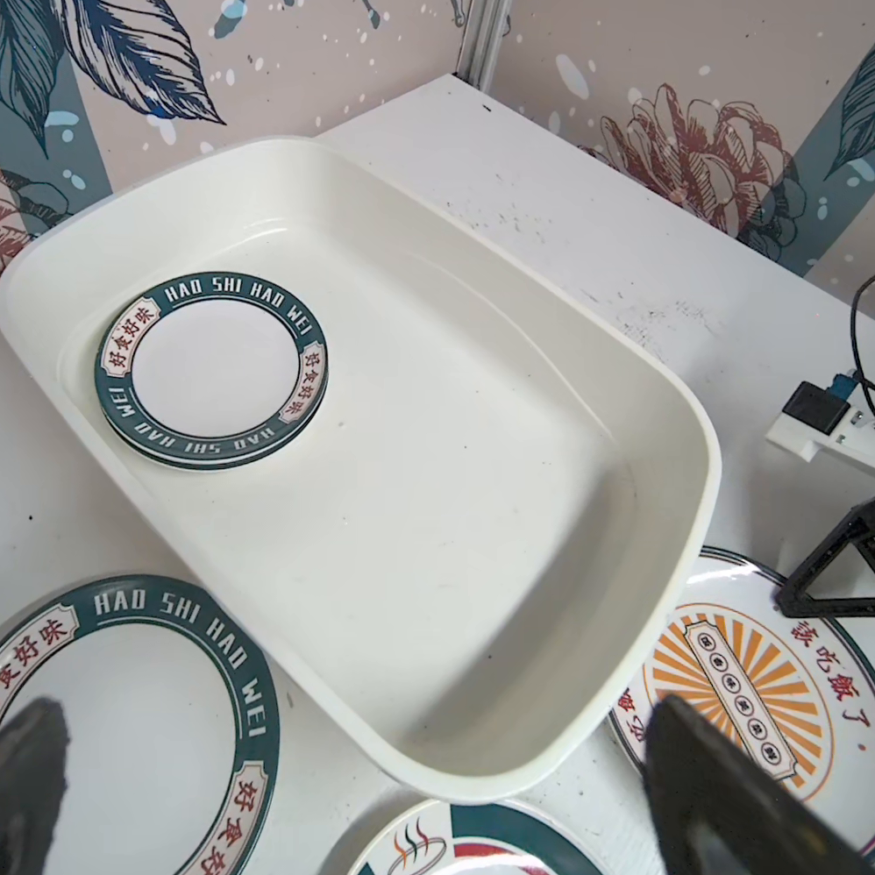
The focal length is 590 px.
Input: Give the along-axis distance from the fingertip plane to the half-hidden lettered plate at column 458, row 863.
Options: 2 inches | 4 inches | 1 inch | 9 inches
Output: 4 inches
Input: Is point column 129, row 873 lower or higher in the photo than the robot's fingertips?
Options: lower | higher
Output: lower
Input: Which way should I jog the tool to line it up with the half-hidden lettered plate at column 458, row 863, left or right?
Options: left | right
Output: right
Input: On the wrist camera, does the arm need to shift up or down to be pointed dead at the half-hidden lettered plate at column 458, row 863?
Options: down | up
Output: down
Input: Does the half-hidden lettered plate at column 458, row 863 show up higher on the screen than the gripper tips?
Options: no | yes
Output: no
